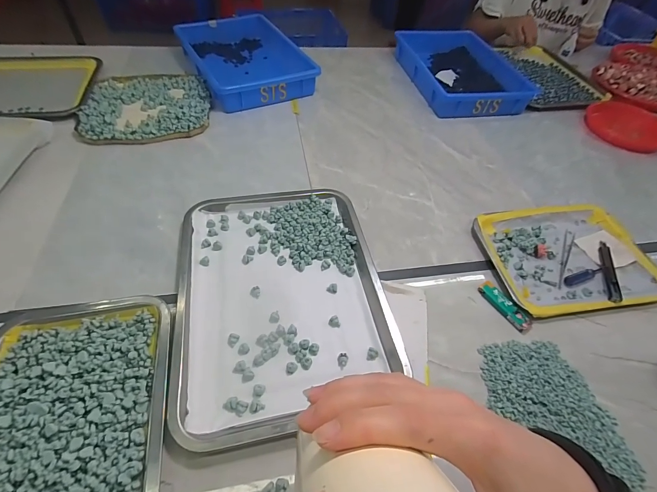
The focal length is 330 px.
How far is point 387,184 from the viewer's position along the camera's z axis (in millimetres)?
620

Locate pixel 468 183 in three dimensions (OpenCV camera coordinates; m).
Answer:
(0.272, -0.121, 0.639)

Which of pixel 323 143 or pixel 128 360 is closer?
pixel 128 360

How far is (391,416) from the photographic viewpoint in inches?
5.76

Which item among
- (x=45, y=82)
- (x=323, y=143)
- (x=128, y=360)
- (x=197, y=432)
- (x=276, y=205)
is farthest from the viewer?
(x=45, y=82)

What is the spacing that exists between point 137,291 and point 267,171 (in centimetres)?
30.8

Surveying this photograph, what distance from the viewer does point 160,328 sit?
40.5 cm

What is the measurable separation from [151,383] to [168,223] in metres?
0.251

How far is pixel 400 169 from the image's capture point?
0.647 metres

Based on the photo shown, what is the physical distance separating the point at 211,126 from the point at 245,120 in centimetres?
7.4

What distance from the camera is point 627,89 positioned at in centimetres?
91.1

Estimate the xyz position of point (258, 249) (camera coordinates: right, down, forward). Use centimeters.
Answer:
(-10.5, 0.5, 49.5)

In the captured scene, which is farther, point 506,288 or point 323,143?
point 323,143

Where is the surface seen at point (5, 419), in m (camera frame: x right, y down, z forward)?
(-0.323, 0.173, 0.330)

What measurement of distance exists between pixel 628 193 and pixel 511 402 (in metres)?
0.594

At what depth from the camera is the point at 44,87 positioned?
79.8 centimetres

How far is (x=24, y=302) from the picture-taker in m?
0.419

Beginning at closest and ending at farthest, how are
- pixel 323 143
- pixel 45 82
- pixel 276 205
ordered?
pixel 276 205
pixel 323 143
pixel 45 82

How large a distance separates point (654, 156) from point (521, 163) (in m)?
0.347

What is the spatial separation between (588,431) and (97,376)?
21.80 inches

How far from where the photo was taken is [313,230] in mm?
517

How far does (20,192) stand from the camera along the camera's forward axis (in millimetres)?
551

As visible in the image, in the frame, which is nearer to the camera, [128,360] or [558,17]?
[128,360]
